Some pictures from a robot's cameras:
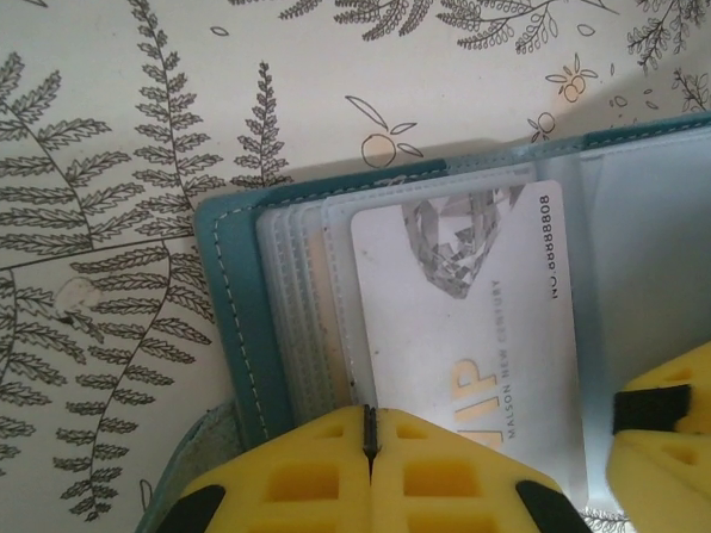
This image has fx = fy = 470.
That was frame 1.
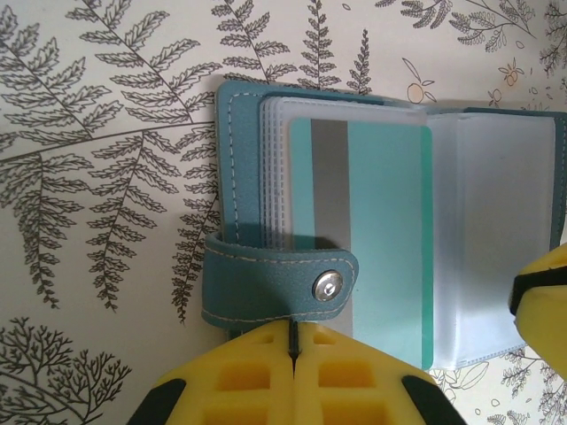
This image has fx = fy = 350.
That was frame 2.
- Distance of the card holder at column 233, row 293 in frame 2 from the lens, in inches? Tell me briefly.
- Its depth is about 3.4 in.
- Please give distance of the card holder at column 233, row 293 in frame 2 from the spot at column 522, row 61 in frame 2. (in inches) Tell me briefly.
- It comes to 6.8 in.
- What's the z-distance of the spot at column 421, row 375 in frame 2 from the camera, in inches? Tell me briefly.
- 2.5 in or so.
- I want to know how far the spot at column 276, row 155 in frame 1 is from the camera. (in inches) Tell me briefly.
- Looks like 3.8 in.
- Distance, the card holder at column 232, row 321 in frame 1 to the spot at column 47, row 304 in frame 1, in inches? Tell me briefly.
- Approximately 1.3 in.
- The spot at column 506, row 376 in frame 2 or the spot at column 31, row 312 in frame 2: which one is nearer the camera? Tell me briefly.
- The nearer one is the spot at column 31, row 312 in frame 2.
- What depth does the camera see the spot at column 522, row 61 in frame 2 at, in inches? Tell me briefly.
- Around 6.4 in.
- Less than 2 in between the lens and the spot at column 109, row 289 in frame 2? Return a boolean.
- false
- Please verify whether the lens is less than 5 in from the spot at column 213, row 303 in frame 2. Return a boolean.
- true
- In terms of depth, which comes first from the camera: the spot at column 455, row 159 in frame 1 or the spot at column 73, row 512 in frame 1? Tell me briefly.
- The spot at column 73, row 512 in frame 1 sits closer.
